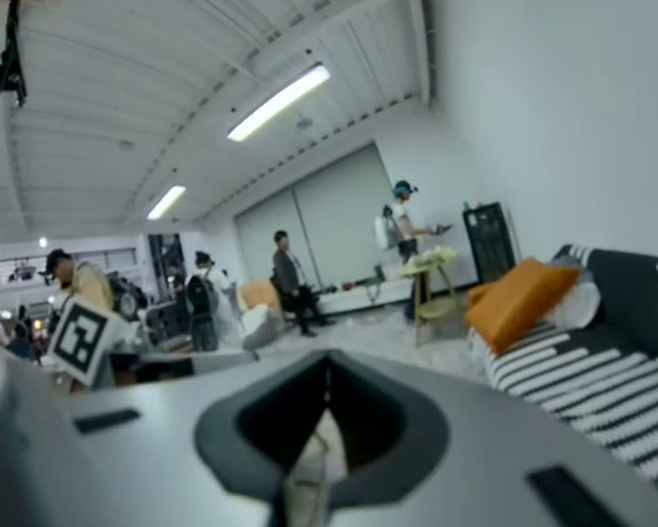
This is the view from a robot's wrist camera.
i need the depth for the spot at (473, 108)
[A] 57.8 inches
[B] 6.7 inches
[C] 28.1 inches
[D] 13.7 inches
[A] 57.8 inches
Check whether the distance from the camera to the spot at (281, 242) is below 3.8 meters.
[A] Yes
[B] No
[A] Yes
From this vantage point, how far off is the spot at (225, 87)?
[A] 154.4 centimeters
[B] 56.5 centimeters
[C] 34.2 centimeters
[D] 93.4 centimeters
[A] 154.4 centimeters
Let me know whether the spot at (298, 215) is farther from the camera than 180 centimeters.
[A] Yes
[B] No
[A] Yes
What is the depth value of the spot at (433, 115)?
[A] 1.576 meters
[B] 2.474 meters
[B] 2.474 meters
